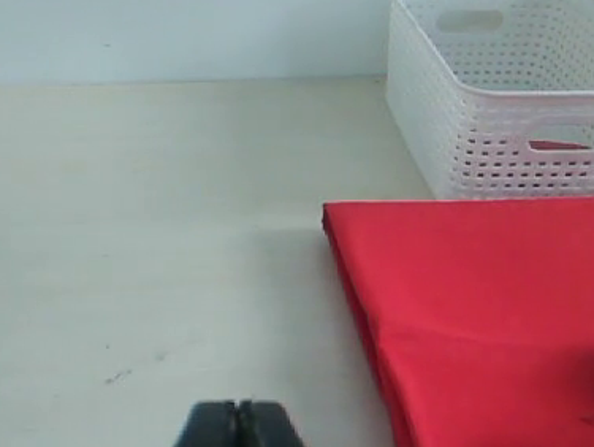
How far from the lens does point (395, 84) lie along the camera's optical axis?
2.046 ft

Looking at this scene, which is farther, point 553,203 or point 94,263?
point 553,203

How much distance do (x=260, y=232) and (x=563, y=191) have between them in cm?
19.5

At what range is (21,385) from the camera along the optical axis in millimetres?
363

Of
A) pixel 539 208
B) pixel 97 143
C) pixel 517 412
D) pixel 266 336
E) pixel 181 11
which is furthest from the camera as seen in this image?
pixel 181 11

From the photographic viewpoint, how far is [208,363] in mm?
384

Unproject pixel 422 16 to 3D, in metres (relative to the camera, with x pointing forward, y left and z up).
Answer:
(0.655, -0.101, 0.168)

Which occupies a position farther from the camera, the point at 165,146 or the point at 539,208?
the point at 165,146

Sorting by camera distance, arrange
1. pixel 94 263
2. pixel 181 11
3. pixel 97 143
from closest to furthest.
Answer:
pixel 94 263 → pixel 97 143 → pixel 181 11

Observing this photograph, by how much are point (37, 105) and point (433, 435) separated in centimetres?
43.9

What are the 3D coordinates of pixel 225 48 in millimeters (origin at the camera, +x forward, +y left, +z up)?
(672, 61, 150)

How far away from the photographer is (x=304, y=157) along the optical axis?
0.574 m

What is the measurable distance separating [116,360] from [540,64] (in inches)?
18.08

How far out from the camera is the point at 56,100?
0.634 m

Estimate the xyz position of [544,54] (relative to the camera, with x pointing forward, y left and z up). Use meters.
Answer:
(0.672, -0.203, 0.139)

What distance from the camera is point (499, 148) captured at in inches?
18.98

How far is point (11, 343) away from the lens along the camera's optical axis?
0.388 meters

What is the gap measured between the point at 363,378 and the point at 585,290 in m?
0.135

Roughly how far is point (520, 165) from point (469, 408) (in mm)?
195

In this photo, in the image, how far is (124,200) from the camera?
51.0 centimetres

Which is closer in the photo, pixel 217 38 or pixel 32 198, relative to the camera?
pixel 32 198

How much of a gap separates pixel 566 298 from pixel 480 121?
0.114 m

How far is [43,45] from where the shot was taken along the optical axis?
0.641 meters
